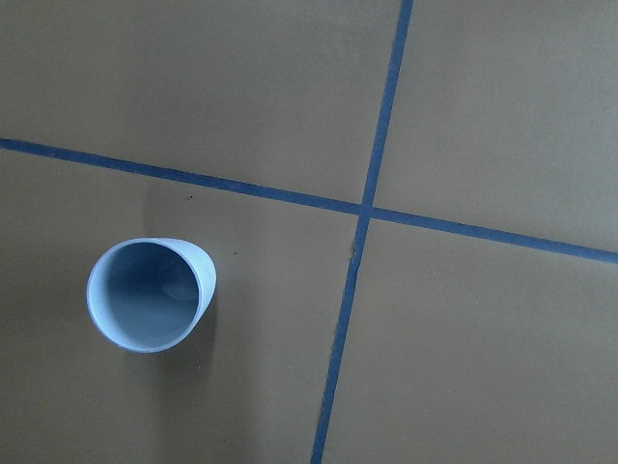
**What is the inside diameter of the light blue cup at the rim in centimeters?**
7.2 centimetres

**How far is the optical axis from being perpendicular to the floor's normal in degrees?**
87 degrees

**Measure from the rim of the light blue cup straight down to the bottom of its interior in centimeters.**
10.5 centimetres

